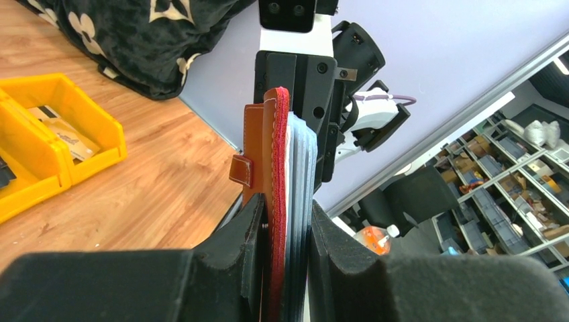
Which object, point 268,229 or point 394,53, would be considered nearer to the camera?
point 268,229

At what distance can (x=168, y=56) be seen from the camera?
70.8 centimetres

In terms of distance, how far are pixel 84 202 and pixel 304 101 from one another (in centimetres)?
46.1

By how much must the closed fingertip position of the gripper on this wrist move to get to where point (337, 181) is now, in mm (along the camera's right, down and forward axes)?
(156, 39, 801)

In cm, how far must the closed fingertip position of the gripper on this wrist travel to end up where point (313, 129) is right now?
6.9

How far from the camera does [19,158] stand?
0.441m

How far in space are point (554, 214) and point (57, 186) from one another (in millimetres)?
5189

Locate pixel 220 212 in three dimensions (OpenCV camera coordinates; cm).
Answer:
(-16.1, 11.2, 67.5)

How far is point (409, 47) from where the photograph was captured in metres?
0.739

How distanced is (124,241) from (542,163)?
5602 mm

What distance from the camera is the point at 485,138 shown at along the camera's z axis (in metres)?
5.579

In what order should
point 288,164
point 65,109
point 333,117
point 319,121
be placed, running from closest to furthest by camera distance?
1. point 288,164
2. point 319,121
3. point 333,117
4. point 65,109

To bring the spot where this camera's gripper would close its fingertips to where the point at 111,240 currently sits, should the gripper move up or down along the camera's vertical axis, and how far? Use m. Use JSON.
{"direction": "down", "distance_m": 0.108}

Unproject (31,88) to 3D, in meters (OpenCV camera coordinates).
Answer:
(-0.435, -0.127, 0.483)

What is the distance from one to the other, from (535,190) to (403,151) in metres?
4.661

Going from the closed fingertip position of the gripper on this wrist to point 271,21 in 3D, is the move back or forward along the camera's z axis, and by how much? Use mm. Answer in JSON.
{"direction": "forward", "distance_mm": 65}

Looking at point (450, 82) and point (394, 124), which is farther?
point (450, 82)

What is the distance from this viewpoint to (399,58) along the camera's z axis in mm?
755

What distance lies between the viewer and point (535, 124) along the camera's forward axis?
15.111 feet

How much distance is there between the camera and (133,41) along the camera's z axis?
2.109 ft

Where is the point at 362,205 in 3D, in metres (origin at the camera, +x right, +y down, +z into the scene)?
(0.620, 0.354, 2.462)

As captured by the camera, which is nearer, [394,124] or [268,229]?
[268,229]

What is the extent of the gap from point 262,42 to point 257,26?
645mm

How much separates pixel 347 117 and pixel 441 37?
1.661 feet

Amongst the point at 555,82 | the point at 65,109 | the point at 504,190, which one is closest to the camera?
the point at 65,109

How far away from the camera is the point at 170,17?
2.057 ft

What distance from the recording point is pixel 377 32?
2.423ft
